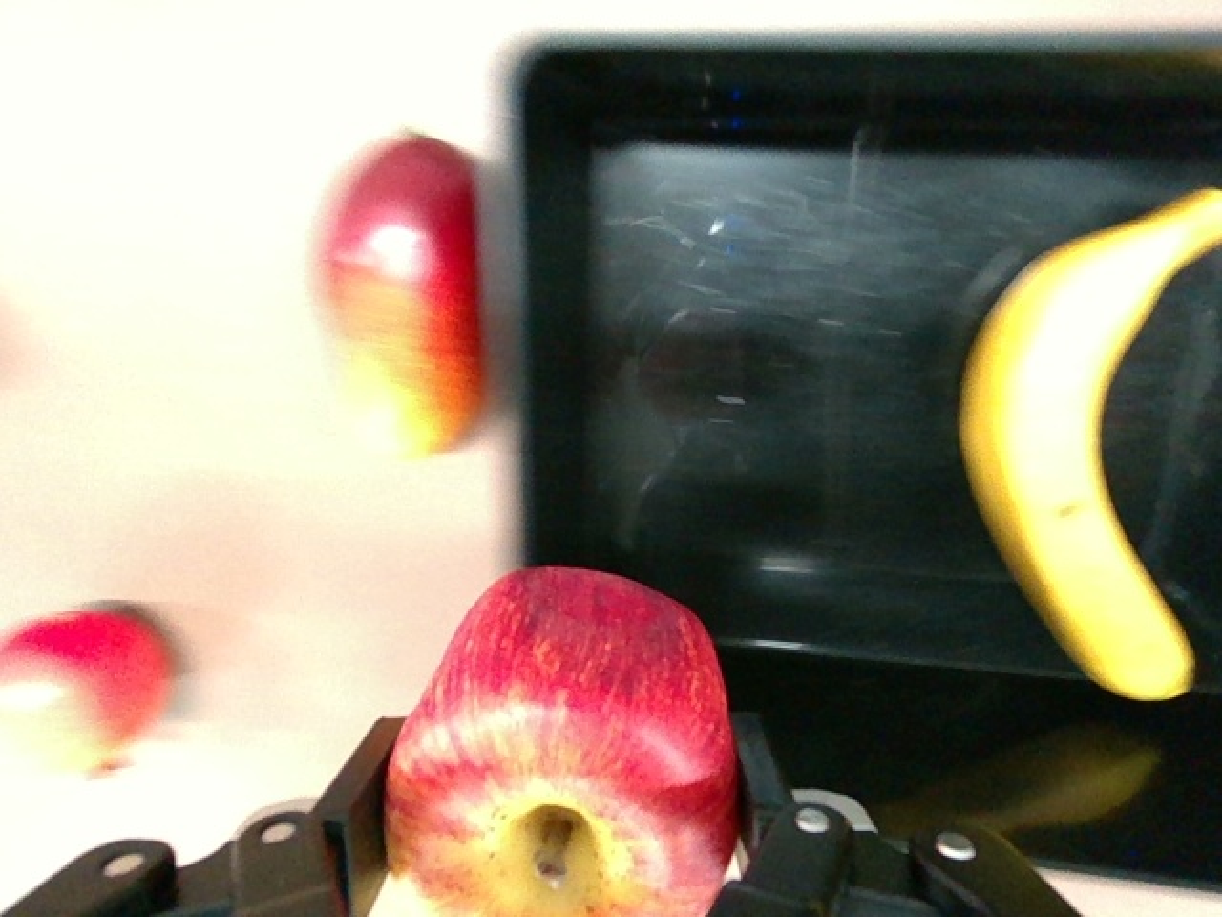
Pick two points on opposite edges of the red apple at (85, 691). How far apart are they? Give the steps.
Real size ≈ 7.6 cm
Edges: (85, 608), (85, 768)
Size in pixels = 768 - 608 = 160 px
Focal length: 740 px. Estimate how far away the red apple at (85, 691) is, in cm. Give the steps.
Distance from the camera = focal length × real size / size in pixels = 740 × 7.6 / 160 = 35.1 cm
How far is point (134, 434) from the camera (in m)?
0.351
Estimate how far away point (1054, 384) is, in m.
0.245
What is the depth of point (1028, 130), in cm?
25.1
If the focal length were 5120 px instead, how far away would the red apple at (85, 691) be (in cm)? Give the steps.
Distance from the camera = focal length × real size / size in pixels = 5120 × 7.6 / 160 = 243.2 cm
